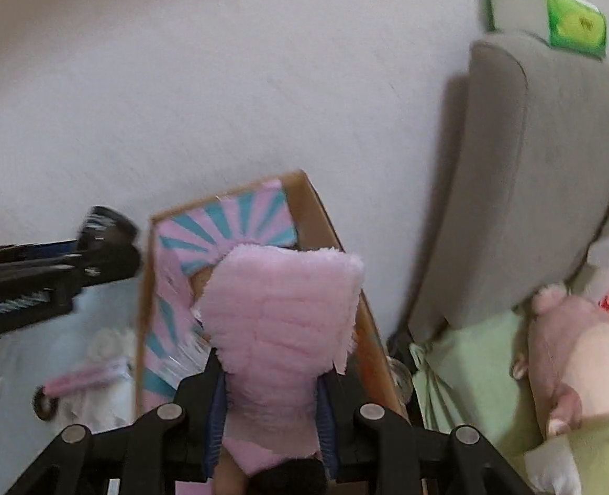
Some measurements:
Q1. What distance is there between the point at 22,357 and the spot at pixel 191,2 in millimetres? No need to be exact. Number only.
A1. 509

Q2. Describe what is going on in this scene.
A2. A black gripper is holding a fluffy pink item in front of an open cardboard box. A pale wall is behind the box, and to the right are a grey padded piece of furniture and a soft toy. Part of another black device reaches in from the left.

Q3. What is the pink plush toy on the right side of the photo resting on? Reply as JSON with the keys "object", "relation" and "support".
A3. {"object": "pink plush toy", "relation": "on", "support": "green fabric"}

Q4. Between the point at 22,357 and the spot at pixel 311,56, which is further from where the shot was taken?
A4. point at 22,357

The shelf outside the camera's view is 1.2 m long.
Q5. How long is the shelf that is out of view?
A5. The shelf is 1.2 m long.

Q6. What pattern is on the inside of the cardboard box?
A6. Pink and teal sunburst stripes

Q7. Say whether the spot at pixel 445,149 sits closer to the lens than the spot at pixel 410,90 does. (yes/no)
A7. no

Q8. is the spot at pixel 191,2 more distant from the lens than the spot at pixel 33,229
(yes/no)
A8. no

